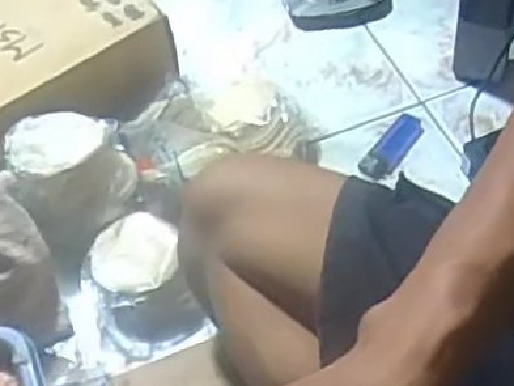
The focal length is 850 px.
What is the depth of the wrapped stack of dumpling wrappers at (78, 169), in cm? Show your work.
Edges: (5, 170), (136, 170)
Actual size: about 11.2 cm
Size in the image = 136 - 5 = 131 px
Depth = focal length * actual size / size in the image = 850 * 11.2 / 131 = 72.7 cm
